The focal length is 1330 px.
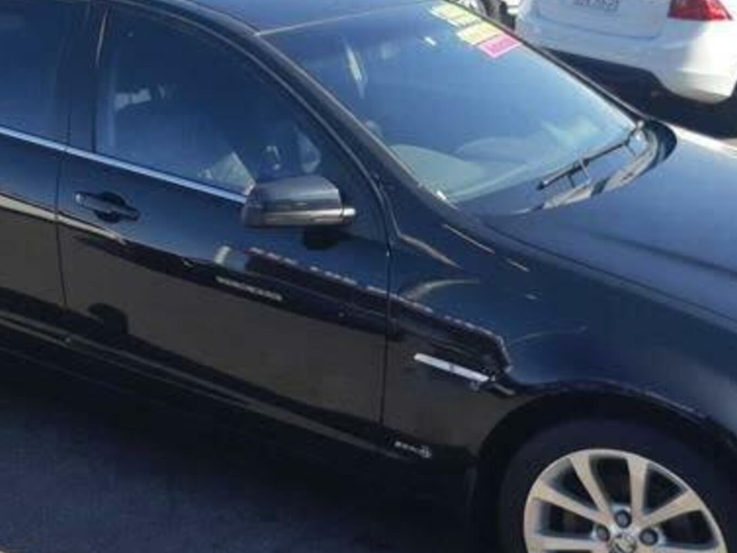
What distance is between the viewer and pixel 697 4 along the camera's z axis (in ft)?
27.6

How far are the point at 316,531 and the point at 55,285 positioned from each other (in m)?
1.11

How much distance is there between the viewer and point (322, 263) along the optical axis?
11.7 ft

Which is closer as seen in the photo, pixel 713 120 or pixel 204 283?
pixel 204 283

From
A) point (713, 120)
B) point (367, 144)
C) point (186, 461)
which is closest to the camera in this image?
point (367, 144)

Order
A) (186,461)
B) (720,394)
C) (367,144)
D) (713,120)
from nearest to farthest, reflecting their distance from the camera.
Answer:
(720,394)
(367,144)
(186,461)
(713,120)

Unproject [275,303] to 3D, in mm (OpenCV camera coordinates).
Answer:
(-254, 74, 3663)

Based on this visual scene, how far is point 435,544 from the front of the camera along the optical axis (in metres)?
3.87

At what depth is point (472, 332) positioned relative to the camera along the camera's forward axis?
133 inches

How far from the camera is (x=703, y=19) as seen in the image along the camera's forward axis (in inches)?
331

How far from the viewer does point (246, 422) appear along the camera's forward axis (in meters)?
3.87

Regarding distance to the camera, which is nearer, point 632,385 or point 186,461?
point 632,385

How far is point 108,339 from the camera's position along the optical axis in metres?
4.07

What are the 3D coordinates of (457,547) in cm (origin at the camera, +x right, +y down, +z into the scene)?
(26, 78, 386)

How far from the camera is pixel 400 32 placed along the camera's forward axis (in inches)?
168

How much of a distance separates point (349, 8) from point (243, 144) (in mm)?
741

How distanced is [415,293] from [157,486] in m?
1.20

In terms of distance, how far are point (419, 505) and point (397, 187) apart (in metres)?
0.86

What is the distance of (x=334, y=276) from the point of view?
355 centimetres

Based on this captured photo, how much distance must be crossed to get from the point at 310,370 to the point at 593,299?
2.72 feet

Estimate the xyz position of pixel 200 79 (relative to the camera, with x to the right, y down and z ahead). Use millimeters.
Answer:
(-498, -584, 3950)

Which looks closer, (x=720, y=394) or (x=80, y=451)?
(x=720, y=394)

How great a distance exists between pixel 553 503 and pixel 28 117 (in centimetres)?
207
